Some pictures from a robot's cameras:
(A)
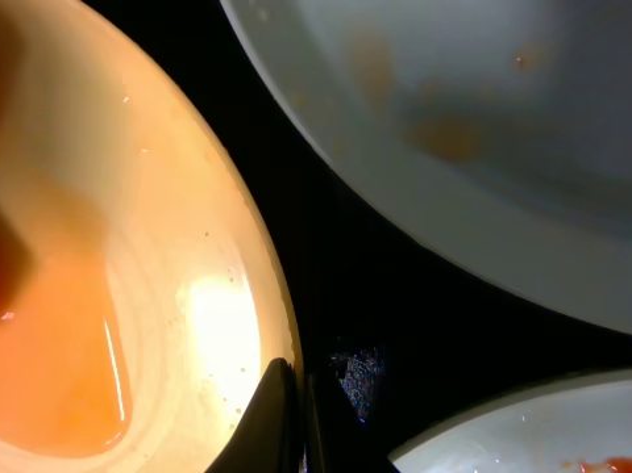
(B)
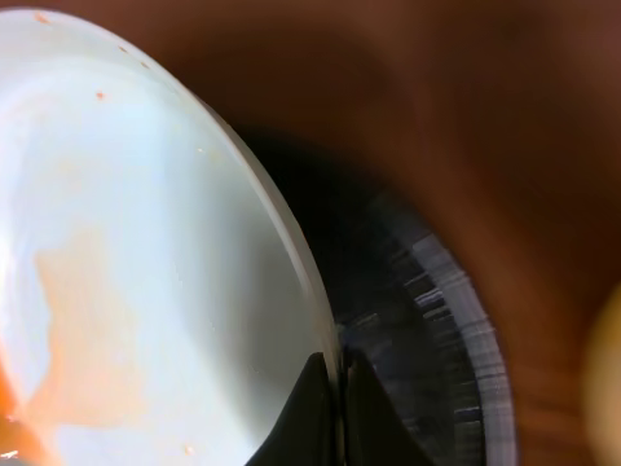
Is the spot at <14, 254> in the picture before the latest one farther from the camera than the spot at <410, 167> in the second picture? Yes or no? No.
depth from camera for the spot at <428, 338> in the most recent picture 24.6 centimetres.
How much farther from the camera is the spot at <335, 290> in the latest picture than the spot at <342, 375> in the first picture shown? 13.9 centimetres.
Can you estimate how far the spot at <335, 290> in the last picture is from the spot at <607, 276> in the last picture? 17.1 centimetres.
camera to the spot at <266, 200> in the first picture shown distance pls 9.7 centimetres.
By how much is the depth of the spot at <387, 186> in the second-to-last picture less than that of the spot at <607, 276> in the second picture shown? 16.5 centimetres.
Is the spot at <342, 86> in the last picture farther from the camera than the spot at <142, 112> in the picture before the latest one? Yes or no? Yes.
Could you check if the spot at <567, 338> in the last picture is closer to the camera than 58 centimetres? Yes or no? Yes.
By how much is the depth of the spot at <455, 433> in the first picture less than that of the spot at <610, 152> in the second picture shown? 17.0 centimetres.
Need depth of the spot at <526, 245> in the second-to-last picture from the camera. 8.5 centimetres.
